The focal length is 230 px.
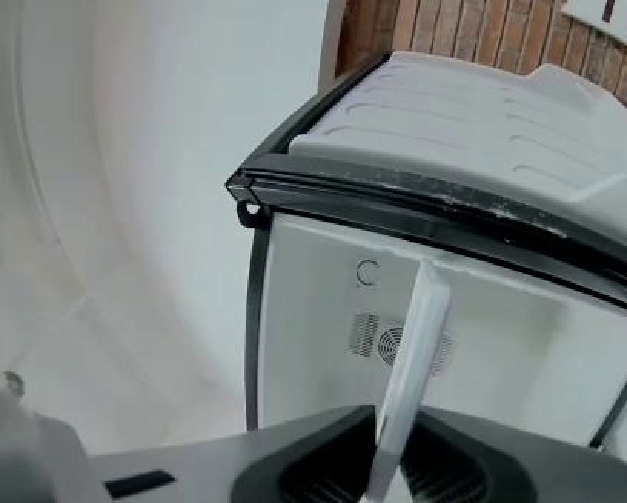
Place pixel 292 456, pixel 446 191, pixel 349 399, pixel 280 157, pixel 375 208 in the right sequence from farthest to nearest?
1. pixel 349 399
2. pixel 280 157
3. pixel 375 208
4. pixel 446 191
5. pixel 292 456

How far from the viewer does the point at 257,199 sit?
20.9 cm

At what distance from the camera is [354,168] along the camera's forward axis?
16.4 centimetres

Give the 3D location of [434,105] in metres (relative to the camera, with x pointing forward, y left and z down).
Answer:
(0.228, -0.125, -0.175)

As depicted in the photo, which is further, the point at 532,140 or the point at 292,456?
the point at 532,140

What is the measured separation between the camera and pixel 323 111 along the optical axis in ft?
0.804

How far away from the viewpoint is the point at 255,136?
0.765 meters

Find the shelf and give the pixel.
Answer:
[409, 349]

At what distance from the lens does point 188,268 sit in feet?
4.544

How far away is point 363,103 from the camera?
0.824ft

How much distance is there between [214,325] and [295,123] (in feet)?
5.383

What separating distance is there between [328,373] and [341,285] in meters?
0.192

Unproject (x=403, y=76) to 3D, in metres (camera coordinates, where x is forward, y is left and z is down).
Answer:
(0.286, -0.109, -0.256)

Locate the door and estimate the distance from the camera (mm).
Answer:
[504, 133], 182 mm

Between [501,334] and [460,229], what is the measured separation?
0.316 m

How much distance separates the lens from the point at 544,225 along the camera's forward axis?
0.338 feet

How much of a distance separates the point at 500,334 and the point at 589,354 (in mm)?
160

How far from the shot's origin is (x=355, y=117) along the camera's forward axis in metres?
0.234

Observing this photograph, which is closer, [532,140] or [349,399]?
[532,140]
